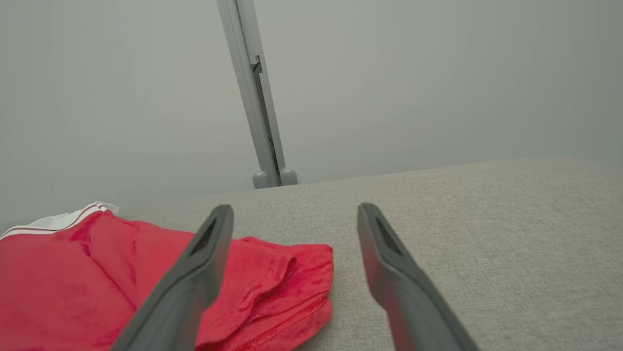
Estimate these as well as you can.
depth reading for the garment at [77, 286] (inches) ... 9.0
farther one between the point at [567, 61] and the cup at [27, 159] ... cup not found
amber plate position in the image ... not in view
